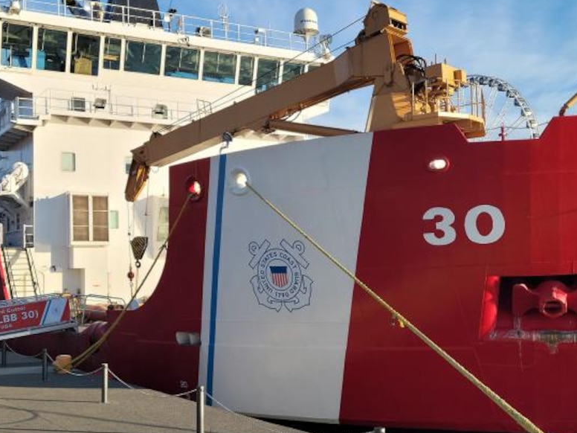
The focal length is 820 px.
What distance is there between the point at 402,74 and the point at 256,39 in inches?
431

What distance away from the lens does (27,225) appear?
17988mm

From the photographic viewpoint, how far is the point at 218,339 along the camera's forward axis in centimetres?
1042

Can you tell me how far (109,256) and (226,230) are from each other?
25.2 ft

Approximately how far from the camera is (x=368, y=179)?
9362 mm

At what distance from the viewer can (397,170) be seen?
9.18 meters

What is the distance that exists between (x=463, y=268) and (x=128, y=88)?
12.0m

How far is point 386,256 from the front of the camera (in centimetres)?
917

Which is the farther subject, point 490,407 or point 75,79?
point 75,79

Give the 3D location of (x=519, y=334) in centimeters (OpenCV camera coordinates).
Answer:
(243, 124, 864)

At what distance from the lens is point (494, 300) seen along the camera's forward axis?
8.77 m

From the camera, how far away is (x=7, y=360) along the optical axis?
17505 mm

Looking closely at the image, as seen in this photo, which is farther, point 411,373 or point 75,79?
point 75,79

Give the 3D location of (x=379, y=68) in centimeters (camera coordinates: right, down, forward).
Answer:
(110, -178, 998)

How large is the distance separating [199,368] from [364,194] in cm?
331

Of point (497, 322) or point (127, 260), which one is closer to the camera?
point (497, 322)

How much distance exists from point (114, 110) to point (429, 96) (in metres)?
10.3

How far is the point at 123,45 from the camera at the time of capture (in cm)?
1895

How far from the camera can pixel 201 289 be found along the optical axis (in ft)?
35.0

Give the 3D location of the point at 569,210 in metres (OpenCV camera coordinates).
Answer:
(2.90, -0.06, 8.51)

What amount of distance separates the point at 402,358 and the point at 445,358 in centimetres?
225
